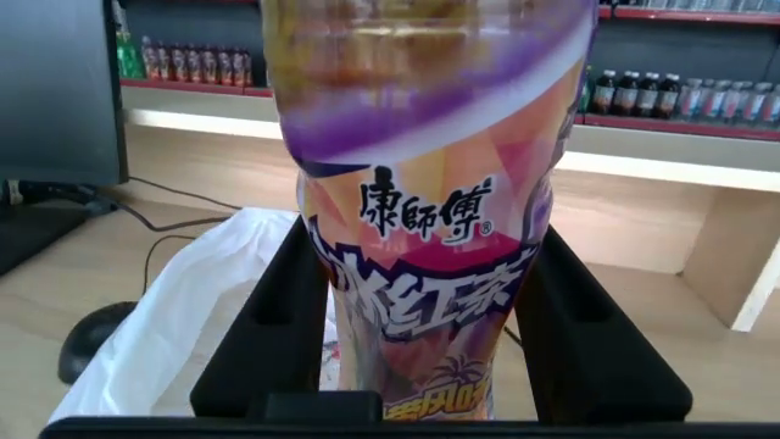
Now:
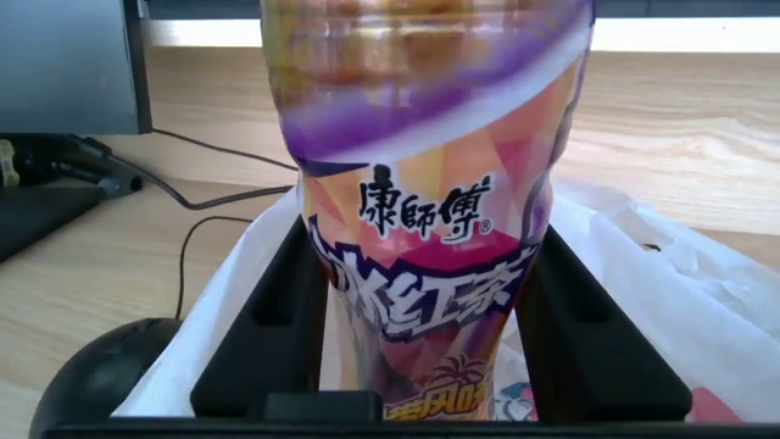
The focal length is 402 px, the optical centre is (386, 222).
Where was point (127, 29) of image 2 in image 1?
[114, 119]
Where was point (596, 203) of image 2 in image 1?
hidden
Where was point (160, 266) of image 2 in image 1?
[131, 270]
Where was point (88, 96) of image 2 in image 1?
[86, 159]
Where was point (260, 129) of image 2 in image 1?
[210, 170]
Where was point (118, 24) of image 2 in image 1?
[109, 116]
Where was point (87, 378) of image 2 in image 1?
[88, 332]
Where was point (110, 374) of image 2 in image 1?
[101, 331]
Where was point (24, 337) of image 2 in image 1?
[42, 313]
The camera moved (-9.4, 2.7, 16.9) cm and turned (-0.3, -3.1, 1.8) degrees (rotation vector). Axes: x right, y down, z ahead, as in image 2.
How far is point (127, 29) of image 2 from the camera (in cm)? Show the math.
In image 1: (114, 119)
Lens distortion: small
Corrected for the turn = (114, 119) rotated by (0.3, 3.1, -1.8) degrees = (141, 128)
Disparity in y = 128 − 29 = 99 px
Pixels from centre = 128 − 222 = -94 px
Depth = (focal length × move down − pixels from centre × move ahead) / disparity = (402 × 2.7 − (-94) × 16.9) / 99 = (1085.4 − (-1588.6)) / 99 = 2674 / 99 = 27.0 cm
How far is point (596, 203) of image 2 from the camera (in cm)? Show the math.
In image 1: hidden, so can't triangulate
Depth by eye ≈ 23.8 cm
